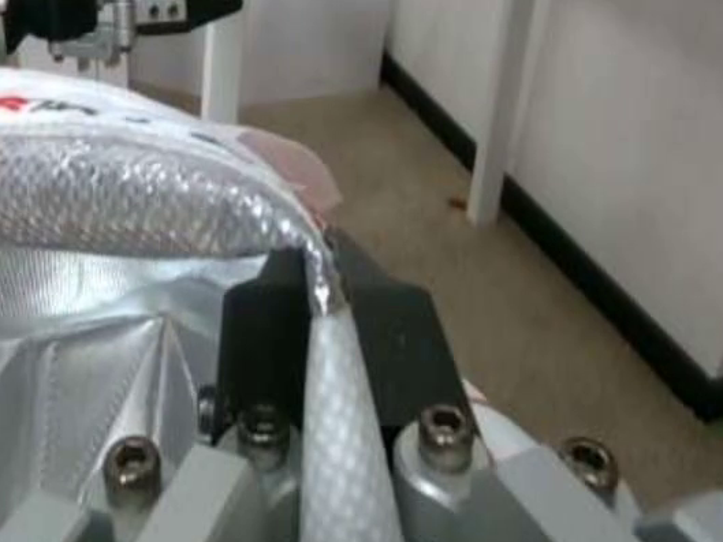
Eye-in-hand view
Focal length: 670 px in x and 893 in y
**Question:** Not the pixel distance, the real one: how far is point (271, 89) from point (479, 71)? I need it in cm. Digits only.
**Answer:** 45.1

**Question:** Not the pixel distance, the real one: how far is point (712, 411) from point (684, 55)? I need it in cm. Digits only.
**Answer:** 37.2

**Question:** Not the pixel distance, the real one: how far is point (189, 184) from point (279, 261)? I need it in cm. Digits only.
**Answer:** 2.1

